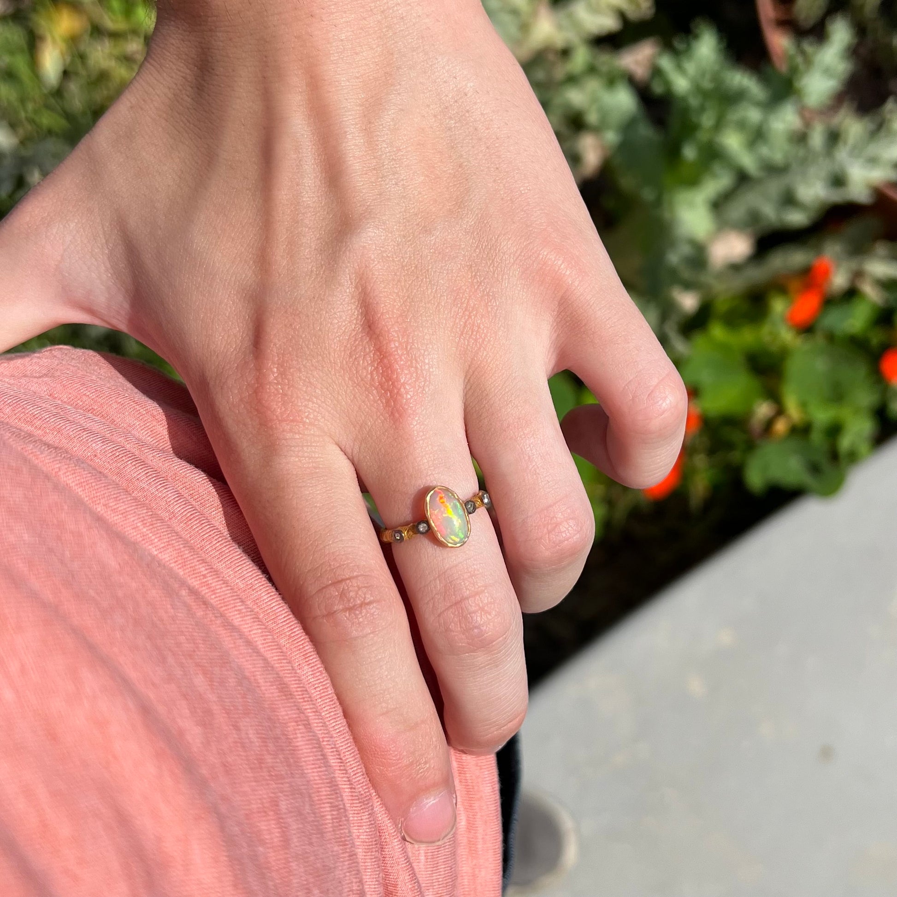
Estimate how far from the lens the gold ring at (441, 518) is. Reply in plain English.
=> The gold ring at (441, 518) appears at a camera distance of 8.1 in.
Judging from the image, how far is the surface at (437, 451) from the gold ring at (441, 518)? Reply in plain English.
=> Taking depth into account, the surface at (437, 451) and the gold ring at (441, 518) are 0.5 in apart.
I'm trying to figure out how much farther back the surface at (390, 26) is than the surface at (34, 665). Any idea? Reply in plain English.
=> From the camera, the surface at (390, 26) is more distant than the surface at (34, 665) by 2.3 in.
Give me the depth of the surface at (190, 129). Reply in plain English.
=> From where the picture was taken, the surface at (190, 129) is about 8.9 in away.
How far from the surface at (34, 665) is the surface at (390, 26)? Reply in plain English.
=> Straight-line distance, the surface at (390, 26) to the surface at (34, 665): 5.0 in.
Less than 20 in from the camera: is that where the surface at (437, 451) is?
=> yes
